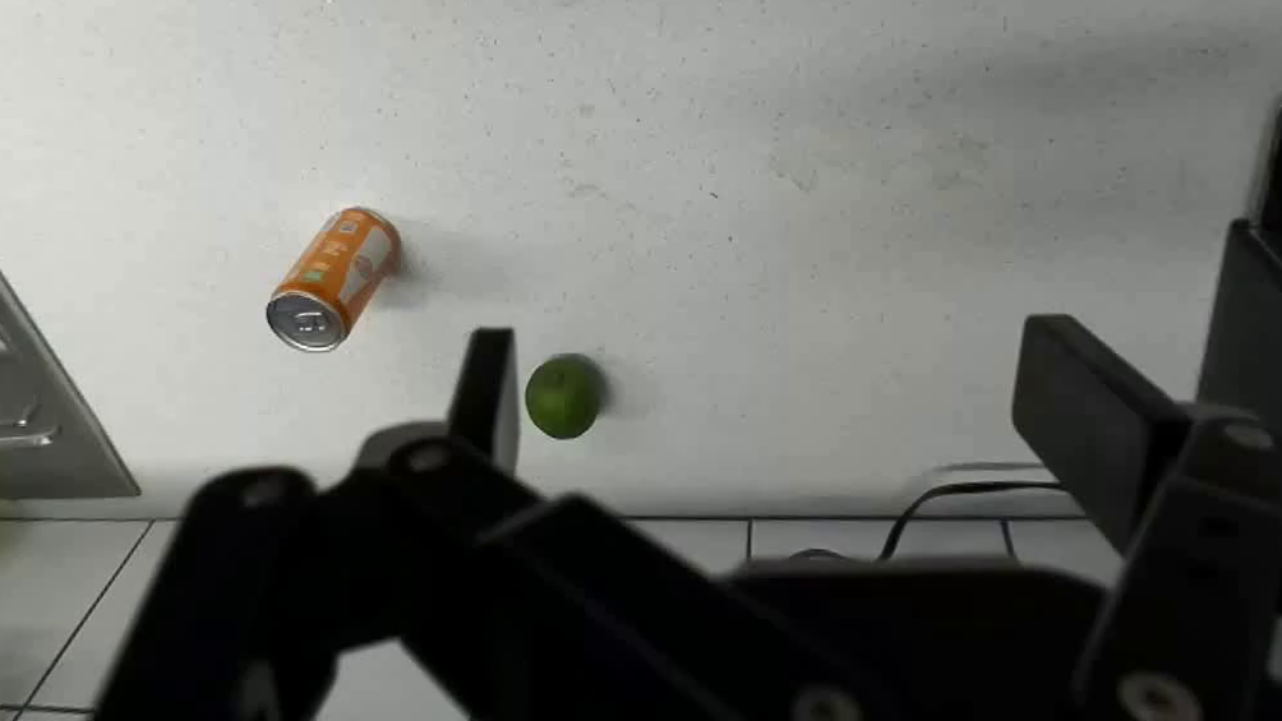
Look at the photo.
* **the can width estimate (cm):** 5.4
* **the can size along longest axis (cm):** 11.2
